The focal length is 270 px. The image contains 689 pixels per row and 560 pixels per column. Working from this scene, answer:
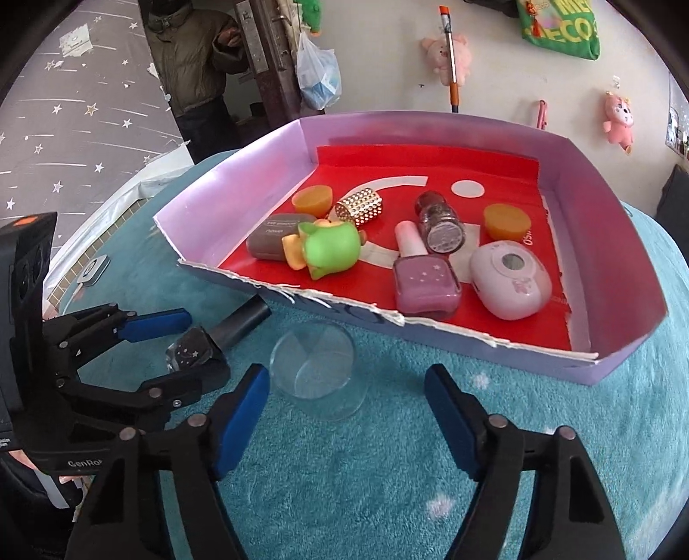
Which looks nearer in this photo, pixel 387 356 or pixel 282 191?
pixel 387 356

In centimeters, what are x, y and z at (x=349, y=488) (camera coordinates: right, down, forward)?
(0.2, 8.3, 9.4)

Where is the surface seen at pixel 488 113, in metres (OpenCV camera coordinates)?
(0.590, -0.765, 0.770)

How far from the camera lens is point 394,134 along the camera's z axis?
239 millimetres

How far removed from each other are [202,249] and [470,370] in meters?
0.23

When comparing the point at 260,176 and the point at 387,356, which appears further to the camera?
the point at 260,176

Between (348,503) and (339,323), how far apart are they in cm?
9.7

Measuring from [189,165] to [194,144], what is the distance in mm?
246

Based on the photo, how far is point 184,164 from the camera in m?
0.60

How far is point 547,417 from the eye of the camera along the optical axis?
91 millimetres

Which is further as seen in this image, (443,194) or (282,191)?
(282,191)

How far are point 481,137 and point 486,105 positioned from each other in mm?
944

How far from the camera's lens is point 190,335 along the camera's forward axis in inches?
5.43

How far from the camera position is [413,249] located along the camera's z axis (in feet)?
0.51

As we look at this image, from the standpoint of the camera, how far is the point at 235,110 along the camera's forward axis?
353.0cm

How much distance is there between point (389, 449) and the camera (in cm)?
10.3

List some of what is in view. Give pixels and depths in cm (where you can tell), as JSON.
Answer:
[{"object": "studded gold cylinder", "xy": [360, 206], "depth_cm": 18.8}, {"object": "small clear glass jar", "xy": [317, 371]}, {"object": "green-and-orange toy", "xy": [330, 250], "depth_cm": 14.6}, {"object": "lilac oval case", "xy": [510, 280], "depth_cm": 11.5}]

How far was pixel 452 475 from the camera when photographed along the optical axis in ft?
0.29
